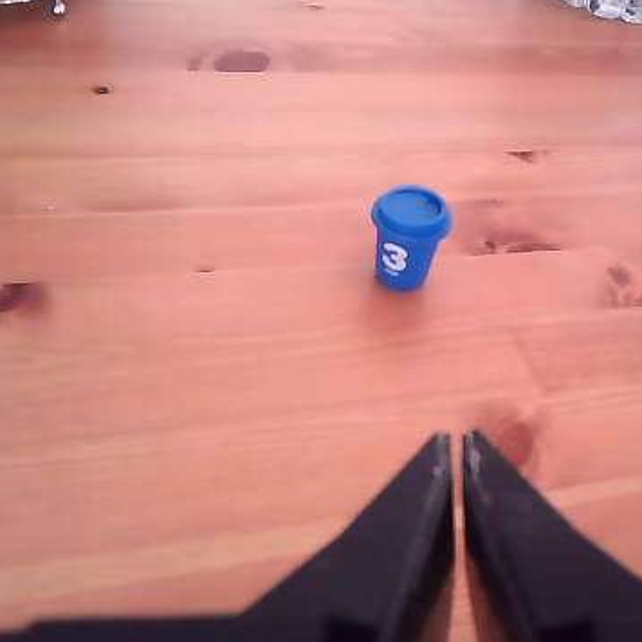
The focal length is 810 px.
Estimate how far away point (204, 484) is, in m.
0.276
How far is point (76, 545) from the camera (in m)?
0.254
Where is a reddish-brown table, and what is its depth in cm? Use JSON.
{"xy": [199, 343], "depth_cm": 31.6}
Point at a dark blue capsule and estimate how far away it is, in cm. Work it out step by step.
Position in the image: (410, 237)
Edge pixels: (412, 186), (412, 291)
Span in the image = 291 - 186 = 105 px
Actual span: about 4.6 cm
Distance = focal length * actual span / span in the image = 810 * 4.6 / 105 = 35.5 cm
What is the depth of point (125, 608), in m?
0.243
